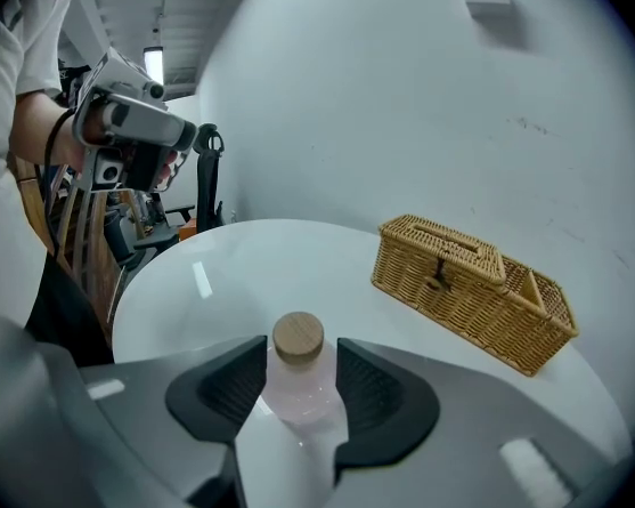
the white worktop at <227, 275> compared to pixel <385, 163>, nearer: The white worktop at <227, 275>
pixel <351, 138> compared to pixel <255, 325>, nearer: Pixel <255, 325>
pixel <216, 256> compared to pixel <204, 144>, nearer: Pixel <216, 256>
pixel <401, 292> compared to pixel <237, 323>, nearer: Pixel <237, 323>
